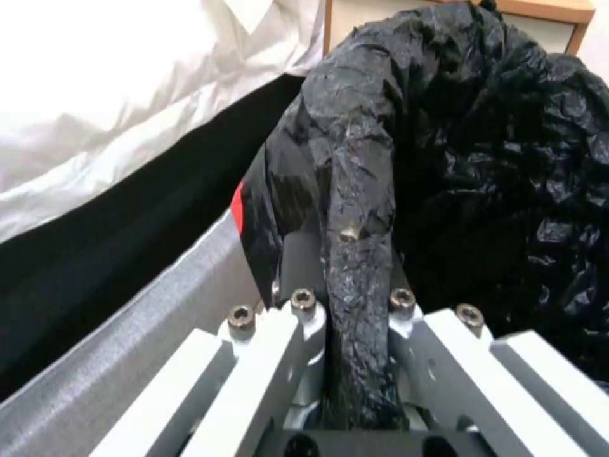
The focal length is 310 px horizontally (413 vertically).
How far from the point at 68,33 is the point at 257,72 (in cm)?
24.5

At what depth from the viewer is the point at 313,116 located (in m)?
0.12

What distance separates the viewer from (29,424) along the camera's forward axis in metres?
0.31

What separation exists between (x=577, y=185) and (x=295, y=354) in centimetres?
18.6

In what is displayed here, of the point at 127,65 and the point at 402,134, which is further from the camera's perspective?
the point at 127,65

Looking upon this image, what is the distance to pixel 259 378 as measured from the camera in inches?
2.79

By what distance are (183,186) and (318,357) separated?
392 millimetres

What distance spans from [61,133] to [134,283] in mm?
180

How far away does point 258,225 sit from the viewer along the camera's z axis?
151 millimetres

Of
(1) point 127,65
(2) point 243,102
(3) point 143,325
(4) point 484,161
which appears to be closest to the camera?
(4) point 484,161

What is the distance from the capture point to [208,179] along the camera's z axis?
47.3 cm

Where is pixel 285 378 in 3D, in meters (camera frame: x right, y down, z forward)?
(-0.005, 0.029, 0.079)

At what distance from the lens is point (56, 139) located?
0.25 metres

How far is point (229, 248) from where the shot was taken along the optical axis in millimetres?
491

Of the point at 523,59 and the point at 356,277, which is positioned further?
the point at 523,59

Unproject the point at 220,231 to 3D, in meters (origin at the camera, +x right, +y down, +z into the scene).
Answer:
(-0.132, 0.005, 0.491)

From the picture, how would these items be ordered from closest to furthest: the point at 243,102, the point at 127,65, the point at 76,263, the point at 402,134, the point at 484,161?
the point at 402,134 < the point at 484,161 < the point at 127,65 < the point at 76,263 < the point at 243,102

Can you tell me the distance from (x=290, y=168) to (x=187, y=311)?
363 mm

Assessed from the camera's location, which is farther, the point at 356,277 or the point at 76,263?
the point at 76,263

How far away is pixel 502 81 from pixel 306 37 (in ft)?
1.19

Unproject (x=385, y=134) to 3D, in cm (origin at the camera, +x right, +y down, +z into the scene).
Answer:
(3.0, -2.6, 11.4)

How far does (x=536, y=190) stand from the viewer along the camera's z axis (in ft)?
0.60

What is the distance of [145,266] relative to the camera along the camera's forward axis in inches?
15.97
